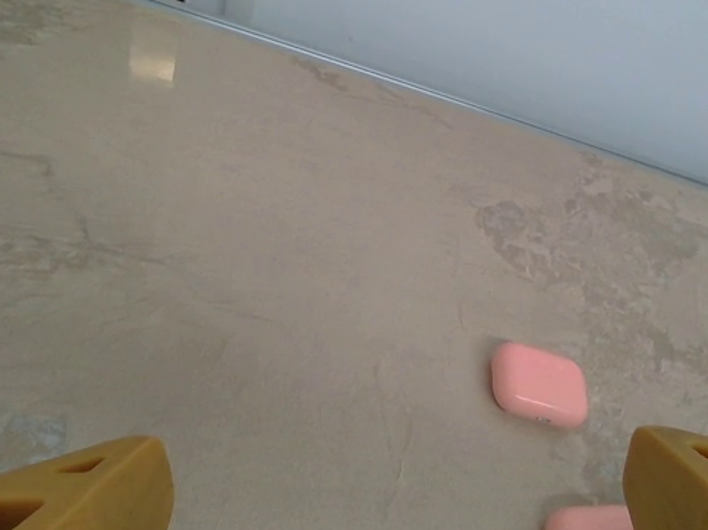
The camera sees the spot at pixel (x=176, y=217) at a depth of 339 mm.
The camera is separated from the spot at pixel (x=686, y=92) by 616 mm.
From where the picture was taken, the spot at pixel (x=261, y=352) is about 303 mm away.
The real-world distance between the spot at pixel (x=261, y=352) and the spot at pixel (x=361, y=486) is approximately 84 mm.
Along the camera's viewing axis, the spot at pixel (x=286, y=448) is 275 mm out.
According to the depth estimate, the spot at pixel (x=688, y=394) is 388 mm from the camera.
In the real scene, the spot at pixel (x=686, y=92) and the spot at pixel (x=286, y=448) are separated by 602 mm, point to point.
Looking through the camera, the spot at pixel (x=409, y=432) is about 301 mm away.
